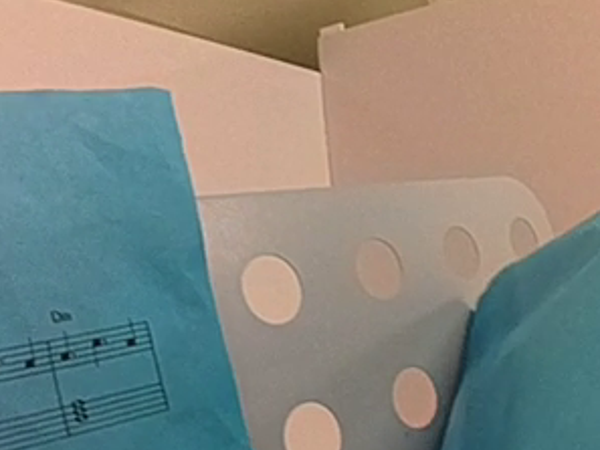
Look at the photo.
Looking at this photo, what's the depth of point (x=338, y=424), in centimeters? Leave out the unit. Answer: 19.0
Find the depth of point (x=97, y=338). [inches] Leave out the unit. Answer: 6.0
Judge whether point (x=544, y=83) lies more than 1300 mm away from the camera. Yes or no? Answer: No.
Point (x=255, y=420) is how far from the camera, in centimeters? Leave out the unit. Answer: 17.4
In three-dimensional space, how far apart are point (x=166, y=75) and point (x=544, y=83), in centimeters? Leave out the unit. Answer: 37.0
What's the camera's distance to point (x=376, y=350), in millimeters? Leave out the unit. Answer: 208
